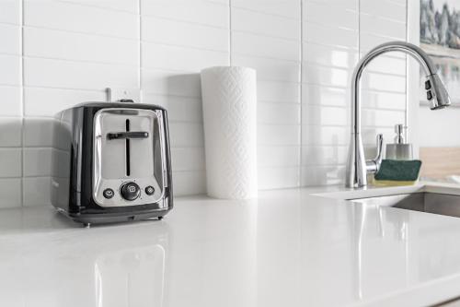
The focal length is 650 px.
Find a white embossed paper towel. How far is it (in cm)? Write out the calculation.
Pixel: (230, 131)
Opposite edges: (227, 66), (233, 198)
Size in the image = sqrt((233 - 227)^2 + (198 - 66)^2) = 132 px
Real size ≈ 28.3 cm
Depth = focal length * real size / size in the image = 650 * 28.3 / 132 = 139.4 cm
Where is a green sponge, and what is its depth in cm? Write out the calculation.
Pixel: (398, 171)
Opposite edges: (375, 174), (419, 169)
Size in the image = sqrt((419 - 375)^2 + (174 - 169)^2) = 44 px
Real size ≈ 11.2 cm
Depth = focal length * real size / size in the image = 650 * 11.2 / 44 = 165.5 cm
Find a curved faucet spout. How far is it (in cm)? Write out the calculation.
Pixel: (357, 141)
Opposite edges: (346, 183), (419, 49)
Size in the image = sqrt((419 - 346)^2 + (183 - 49)^2) = 153 px
Real size ≈ 37.9 cm
Depth = focal length * real size / size in the image = 650 * 37.9 / 153 = 161.0 cm
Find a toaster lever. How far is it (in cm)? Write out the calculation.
Pixel: (127, 135)
Opposite edges: (107, 135), (147, 134)
Size in the image = sqrt((147 - 107)^2 + (135 - 134)^2) = 40 px
Real size ≈ 7.2 cm
Depth = focal length * real size / size in the image = 650 * 7.2 / 40 = 117.0 cm
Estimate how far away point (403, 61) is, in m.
1.908
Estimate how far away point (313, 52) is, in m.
1.690
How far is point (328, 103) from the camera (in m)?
1.724
